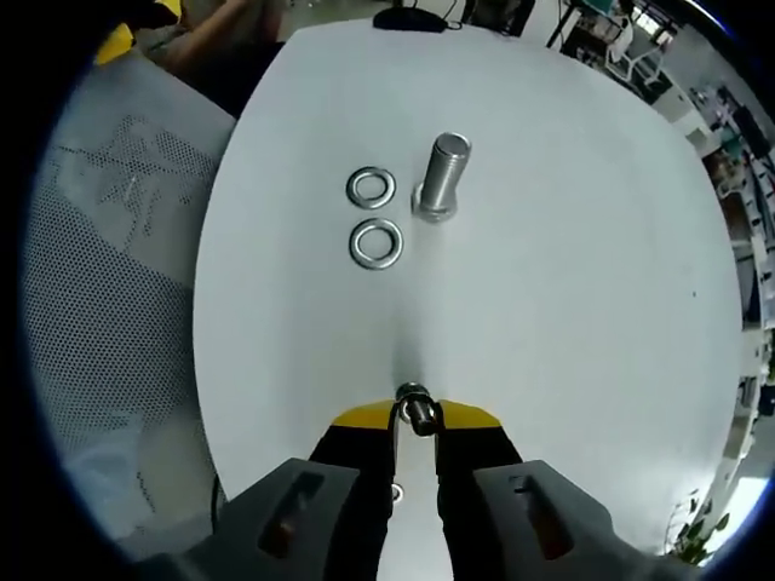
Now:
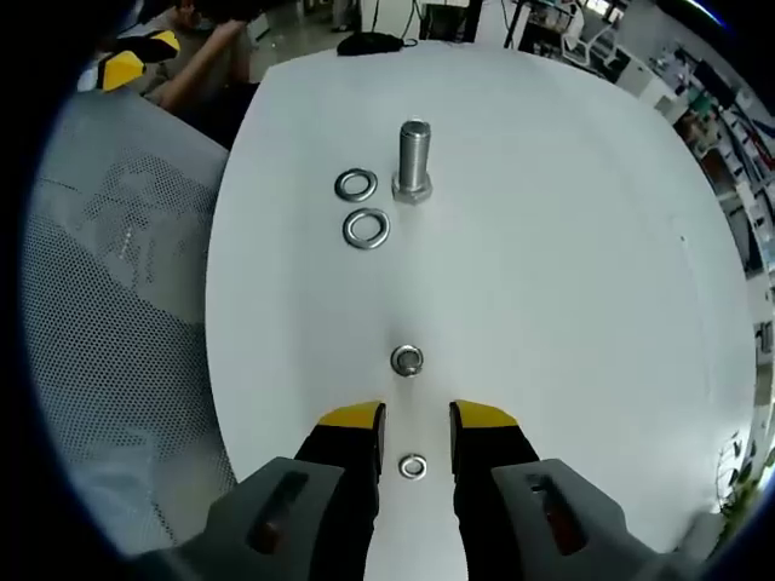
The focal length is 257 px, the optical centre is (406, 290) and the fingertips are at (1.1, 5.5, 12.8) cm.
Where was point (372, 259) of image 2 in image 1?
[379, 279]
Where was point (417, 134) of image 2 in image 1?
[454, 155]
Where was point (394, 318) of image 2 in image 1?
[399, 345]
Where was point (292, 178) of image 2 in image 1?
[299, 166]
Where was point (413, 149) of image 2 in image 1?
[446, 169]
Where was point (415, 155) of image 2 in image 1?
[447, 175]
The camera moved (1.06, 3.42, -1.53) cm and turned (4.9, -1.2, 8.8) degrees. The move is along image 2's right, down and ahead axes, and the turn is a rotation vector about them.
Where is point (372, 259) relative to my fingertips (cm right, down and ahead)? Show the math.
Match in image 1: (379, 279)
Lens distortion: small
Without the rotation = (379, 279) rotated by (-4.9, 1.2, -8.8) degrees = (385, 305)
Disparity in y = 305 - 259 = 46 px
Pixels from centre = 305 - 290 = 15 px
Depth = (focal length * move down - pixels from centre * move ahead) / disparity = (257 * 3.42 - 15 * (-1.53)) / 46 = (878.94 - (-22.95)) / 46 = 901.89 / 46 = 19.6 cm
Right of the camera = (x - centre x) * depth / focal length = (372 - 406) * 19.6 / 257 = -2.6 cm
Down from the camera = (y - centre y) * depth / focal length = (259 - 290) * 19.6 / 257 = -2.4 cm
From the fingertips = (right, down, depth) - fingertips = (-2.6, -2.4, 19.6) - (1.1, 5.5, 12.8) = (-3.7, -7.9, 6.8) cm
Between the fingers? no
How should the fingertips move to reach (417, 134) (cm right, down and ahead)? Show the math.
Match in image 1: (454, 155)
Lens distortion: too large to triangulate
Depth by eye ≈ 14.1 cm
Right of the camera ≈ 0.7 cm
Down from the camera ≈ -9.9 cm
From the fingertips = (right, down, depth) - fingertips = (0.7, -9.9, 14.1) - (1.1, 5.5, 12.8) = (-0.4, -15.4, 1.3) cm
Between the fingers? no
